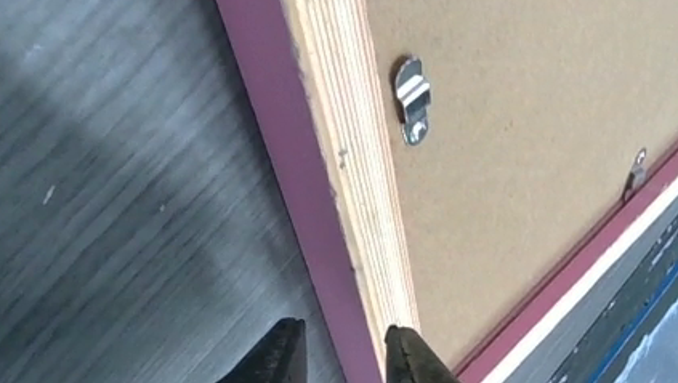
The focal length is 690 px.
Compute the depth of pixel column 582, row 44 in camera coordinates. Report lengths in metres. Approx. 0.204 metres
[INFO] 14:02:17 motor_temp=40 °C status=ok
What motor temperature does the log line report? The log line reports a motor temperature of 40 °C.
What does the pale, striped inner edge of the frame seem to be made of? It seems to be made of wood.
Compute the depth of pixel column 32, row 311 in camera coordinates. Report lengths in metres. Approx. 0.118 metres
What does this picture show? A close-up of what looks like the back of a frame, with a brown board, metal clips and purplish-red edges, lying on a dark grey surface with two black gripper tips at the bottom.
How far from the camera would you say pixel column 382, row 244 is in metres? Approx. 0.153 metres
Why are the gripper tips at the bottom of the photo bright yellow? They aren't yellow; the gripper tips are black.
In this image, which is closer: the small metal clip seen at column 411, row 96 or pixel column 177, row 120? Pixel column 177, row 120
